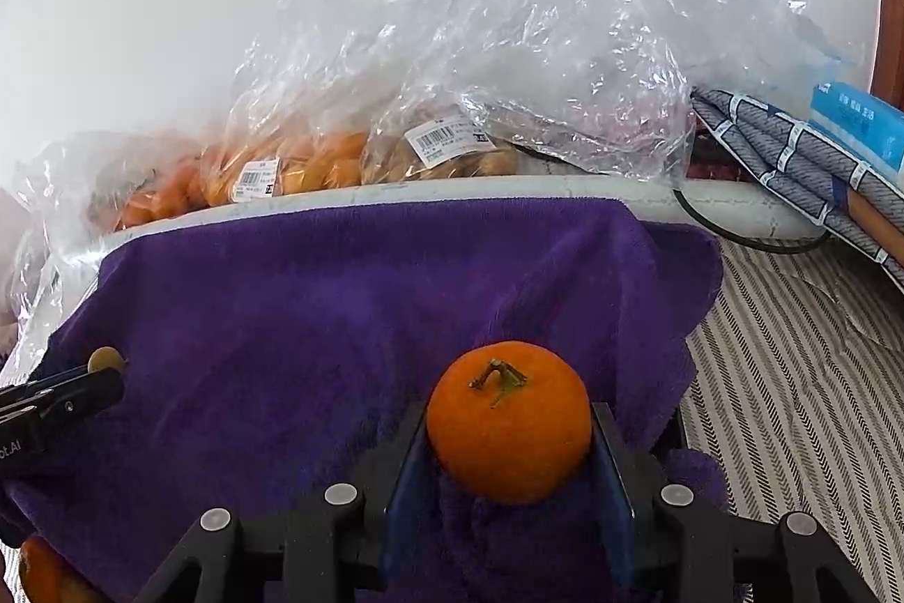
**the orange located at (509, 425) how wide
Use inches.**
1.5

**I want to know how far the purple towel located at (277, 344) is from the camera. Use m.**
0.185

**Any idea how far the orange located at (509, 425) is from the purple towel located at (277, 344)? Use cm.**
14.6

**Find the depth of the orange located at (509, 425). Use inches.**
3.6

